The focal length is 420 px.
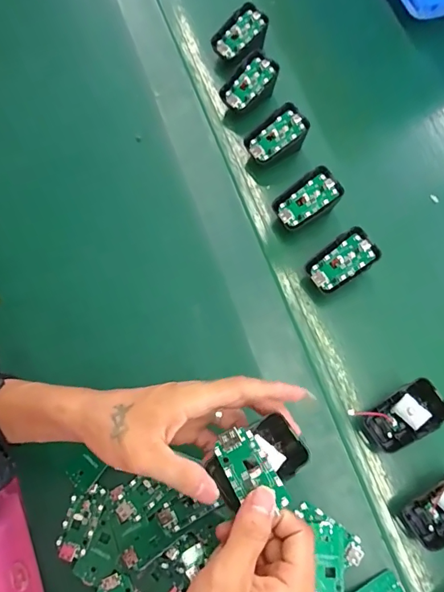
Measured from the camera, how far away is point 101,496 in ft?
1.206

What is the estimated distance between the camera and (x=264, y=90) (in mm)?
519

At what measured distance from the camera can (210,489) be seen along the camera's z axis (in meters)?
0.278

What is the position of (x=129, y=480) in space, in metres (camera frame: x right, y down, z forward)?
(-0.084, 0.169, 0.372)

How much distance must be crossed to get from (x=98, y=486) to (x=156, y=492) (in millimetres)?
55

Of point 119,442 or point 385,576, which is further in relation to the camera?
point 385,576

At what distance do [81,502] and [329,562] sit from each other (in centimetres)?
22.4

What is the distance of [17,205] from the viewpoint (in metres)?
0.532

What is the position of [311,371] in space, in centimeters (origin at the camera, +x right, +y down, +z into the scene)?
(8.6, 7.3, 40.1)

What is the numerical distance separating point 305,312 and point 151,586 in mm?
288

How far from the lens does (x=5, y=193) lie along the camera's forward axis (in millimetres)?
537

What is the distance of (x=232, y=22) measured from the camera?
549 mm

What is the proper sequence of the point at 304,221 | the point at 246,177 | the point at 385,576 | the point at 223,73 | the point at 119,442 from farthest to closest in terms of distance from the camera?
the point at 223,73
the point at 246,177
the point at 304,221
the point at 385,576
the point at 119,442

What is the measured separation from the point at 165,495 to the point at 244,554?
137mm

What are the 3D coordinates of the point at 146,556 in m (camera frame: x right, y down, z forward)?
(-0.062, 0.214, 0.330)

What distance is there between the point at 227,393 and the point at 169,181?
363 millimetres

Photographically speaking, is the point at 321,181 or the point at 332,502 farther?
the point at 321,181

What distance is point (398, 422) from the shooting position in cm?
38.6

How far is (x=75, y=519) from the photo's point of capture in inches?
14.29

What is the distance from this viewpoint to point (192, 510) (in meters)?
0.348

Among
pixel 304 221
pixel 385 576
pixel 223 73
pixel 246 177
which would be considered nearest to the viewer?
pixel 385 576

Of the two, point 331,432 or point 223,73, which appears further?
point 223,73

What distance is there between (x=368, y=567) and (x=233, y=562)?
0.169m
